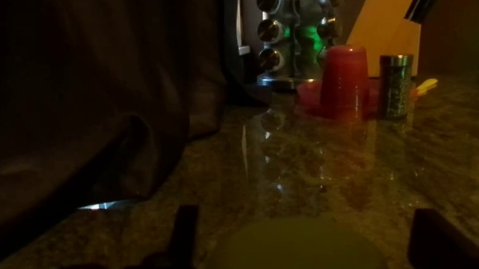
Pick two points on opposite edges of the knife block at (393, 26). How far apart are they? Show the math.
Physical size ≈ 13.8 cm
Endpoints: (355, 25), (420, 28)
Size in the image = sqrt((420 - 355)^2 + (28 - 25)^2) = 65 px
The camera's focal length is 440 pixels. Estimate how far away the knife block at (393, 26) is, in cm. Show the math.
Depth = focal length * physical size / size in the image = 440 * 13.8 / 65 = 93.4 cm
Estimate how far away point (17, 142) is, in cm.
38.3
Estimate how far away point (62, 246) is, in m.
0.333
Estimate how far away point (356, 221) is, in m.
0.341
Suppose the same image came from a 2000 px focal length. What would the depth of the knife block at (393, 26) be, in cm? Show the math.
Depth = focal length * physical size / size in the image = 2000 * 13.8 / 65 = 424.6 cm
